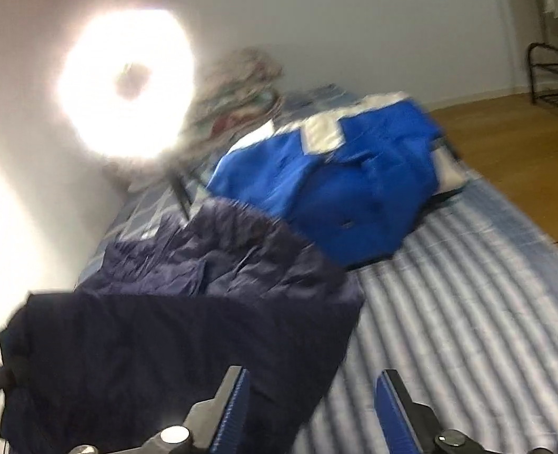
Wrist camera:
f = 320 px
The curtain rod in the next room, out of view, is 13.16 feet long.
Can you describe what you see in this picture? Dark and bright blue garments lie on a bed beside a lit ring light, with folded fabric piled near the wall and two gripper fingers at the bottom edge.
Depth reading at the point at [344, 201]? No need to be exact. 375 mm
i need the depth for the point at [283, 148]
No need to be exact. 491 mm
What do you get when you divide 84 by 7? 12
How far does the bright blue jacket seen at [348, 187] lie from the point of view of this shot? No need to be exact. 380 mm
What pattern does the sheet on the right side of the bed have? It has blue-grey and pale stripes.
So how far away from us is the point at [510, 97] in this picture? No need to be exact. 1437 mm
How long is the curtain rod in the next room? The curtain rod is 13.16 feet long.
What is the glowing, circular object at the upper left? A ring light
